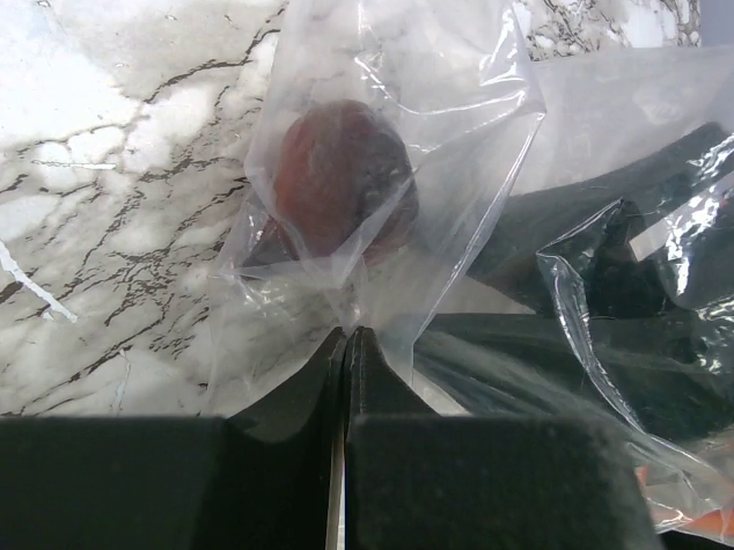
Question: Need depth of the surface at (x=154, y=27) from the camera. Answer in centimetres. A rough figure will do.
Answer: ~13 cm

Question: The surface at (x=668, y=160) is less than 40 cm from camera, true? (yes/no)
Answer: Yes

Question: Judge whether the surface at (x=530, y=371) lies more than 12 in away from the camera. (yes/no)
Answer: No

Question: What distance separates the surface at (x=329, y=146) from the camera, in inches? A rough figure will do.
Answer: ~6 in

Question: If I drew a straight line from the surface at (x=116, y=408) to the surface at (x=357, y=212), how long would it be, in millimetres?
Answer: ~93 mm

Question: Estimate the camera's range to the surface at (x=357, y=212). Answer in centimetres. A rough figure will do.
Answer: ~15 cm

